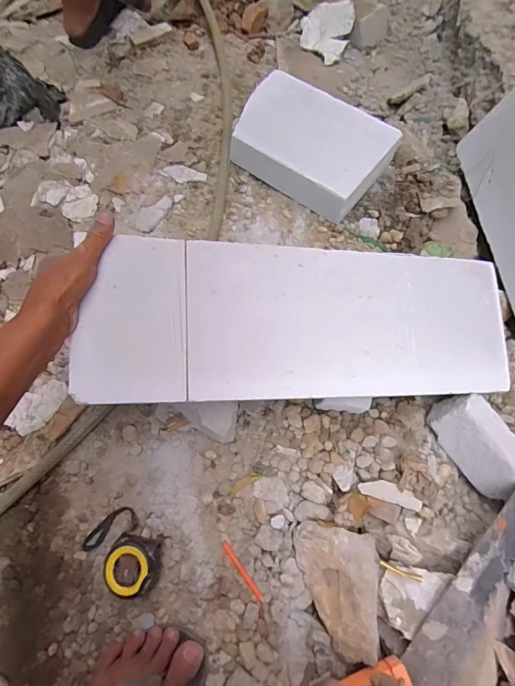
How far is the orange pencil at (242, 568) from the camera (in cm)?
56.2
